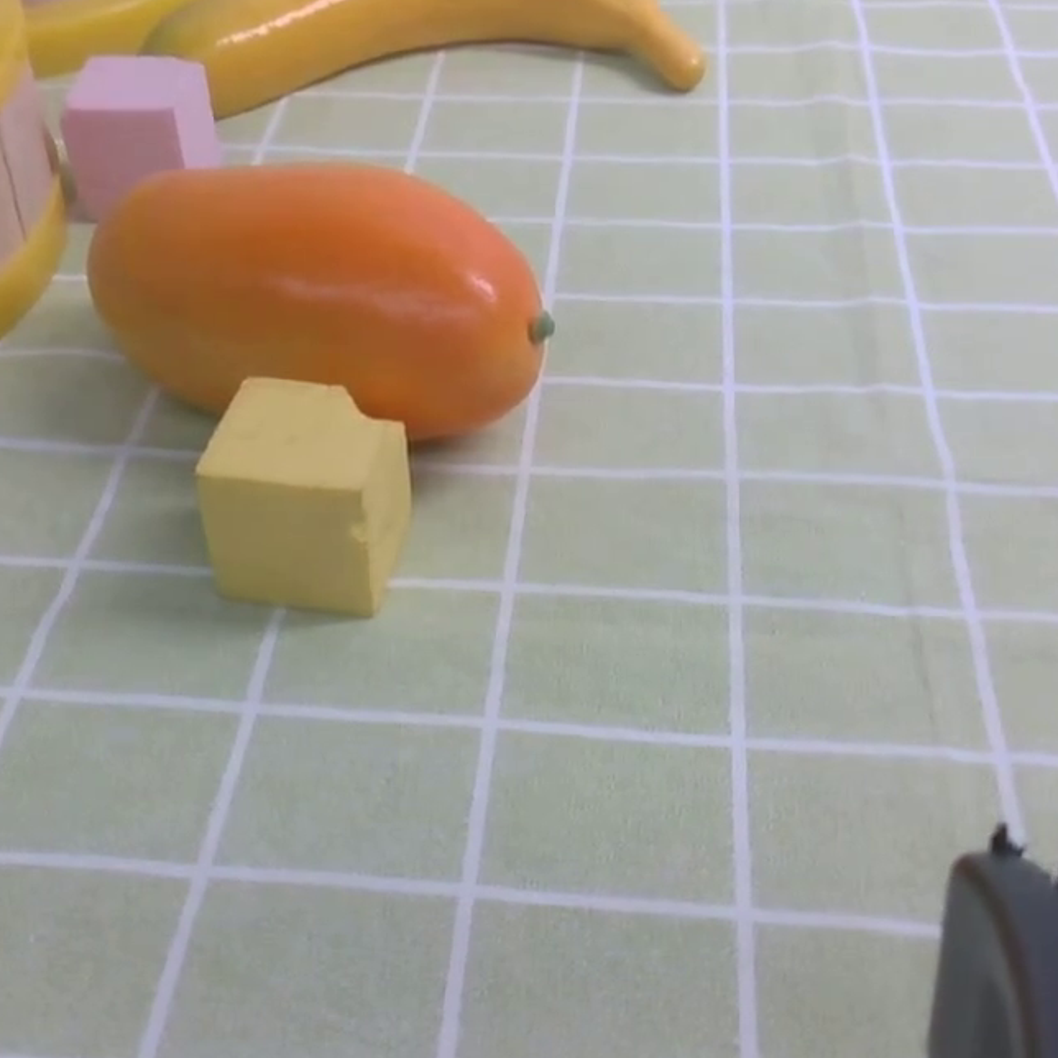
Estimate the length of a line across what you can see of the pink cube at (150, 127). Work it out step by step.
Real size ≈ 4.3 cm
Edges: (64, 145), (213, 115)
Size in the image = √((213 - 64)² + (145 - 115)²) = 152 px
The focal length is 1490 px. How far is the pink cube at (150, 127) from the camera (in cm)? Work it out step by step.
Distance from the camera = focal length × real size / size in the image = 1490 × 4.3 / 152 = 42.2 cm
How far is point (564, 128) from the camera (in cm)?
47.1
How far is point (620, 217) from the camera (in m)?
0.432
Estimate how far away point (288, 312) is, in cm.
32.6
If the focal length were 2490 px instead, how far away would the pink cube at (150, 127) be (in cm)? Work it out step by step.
Distance from the camera = focal length × real size / size in the image = 2490 × 4.3 / 152 = 70.4 cm
